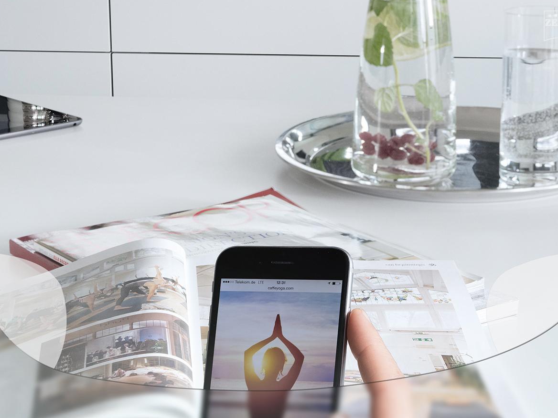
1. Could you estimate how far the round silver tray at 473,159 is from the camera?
40.3 inches.
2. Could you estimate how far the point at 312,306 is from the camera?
28.1 inches.
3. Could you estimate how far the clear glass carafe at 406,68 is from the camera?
35.0 inches.
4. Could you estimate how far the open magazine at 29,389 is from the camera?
26.7 inches.
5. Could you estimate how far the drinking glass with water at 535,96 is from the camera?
35.8 inches.
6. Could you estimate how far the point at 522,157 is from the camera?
37.5 inches.
